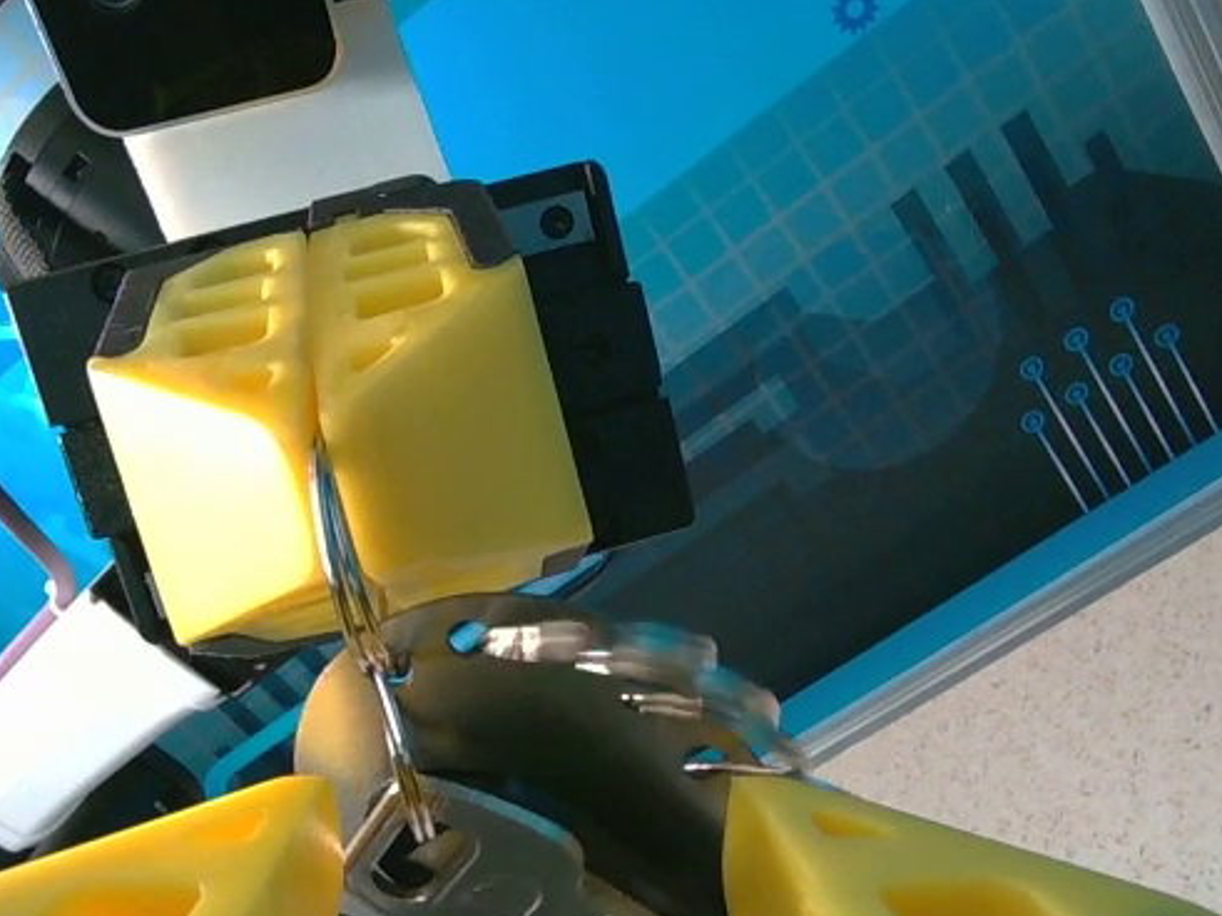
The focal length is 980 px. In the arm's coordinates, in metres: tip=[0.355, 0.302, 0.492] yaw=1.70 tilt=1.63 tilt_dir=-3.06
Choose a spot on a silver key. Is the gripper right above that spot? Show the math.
Silver key: pixel (476, 872)
Where the gripper would land: (533, 828)
Error right in the image: about -0.009 m
Error up in the image: about 0.001 m
Image right, in the arm's axes = (cos(yaw), sin(yaw)) = (cos(1.70), sin(1.70)) = (-0.129, 0.992)
Image up, in the arm's axes = (-sin(yaw), cos(yaw)) = (-0.992, -0.129)
Move = error right * image right + error up * image up = -0.009 * (-0.129, 0.992) + 0.001 * (-0.992, -0.129) = (0.000, -0.009) m
Target = tip + move = (0.355, 0.302) + (0.000, -0.009) = (0.355, 0.293) m
Distance to move = sqrt(0.000^2 + (-0.009)^2) = 0.009 m
Lined up (within 0.02 m)? 0.009 < 0.02, so yes
